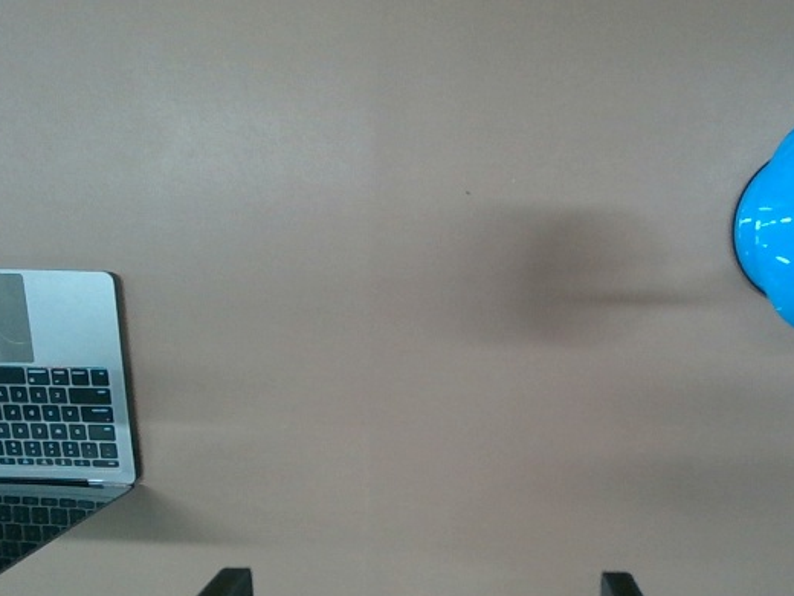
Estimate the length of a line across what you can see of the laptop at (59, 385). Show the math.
Actual size ≈ 23.7 cm
Opposite edges: (59, 271), (59, 534)
Size in pixels = 534 − 271 = 263 px
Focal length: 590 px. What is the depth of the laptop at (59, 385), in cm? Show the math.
Depth = focal length × actual size / size in pixels = 590 × 23.7 / 263 = 53.2 cm
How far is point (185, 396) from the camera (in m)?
0.572
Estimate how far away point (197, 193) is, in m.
0.532
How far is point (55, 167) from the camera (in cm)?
52.9
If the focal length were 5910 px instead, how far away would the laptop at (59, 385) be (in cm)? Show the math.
Depth = focal length × actual size / size in pixels = 5910 × 23.7 / 263 = 532.6 cm
